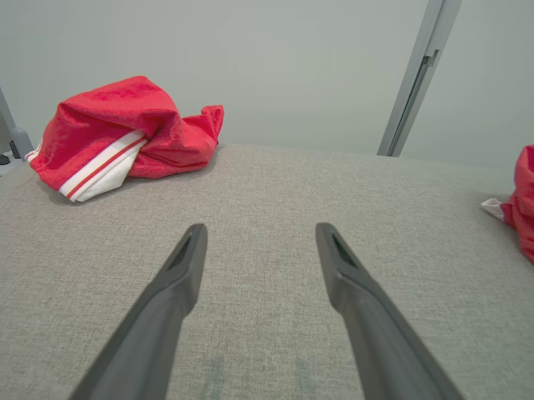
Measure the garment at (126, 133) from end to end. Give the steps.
Real span: about 22.7 cm
Endpoints: (28, 161), (222, 107)
Span in the image = sqrt((222 - 28)^2 + (161 - 107)^2) = 201 px
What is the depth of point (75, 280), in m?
0.187
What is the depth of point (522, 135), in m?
0.666
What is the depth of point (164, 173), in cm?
29.2
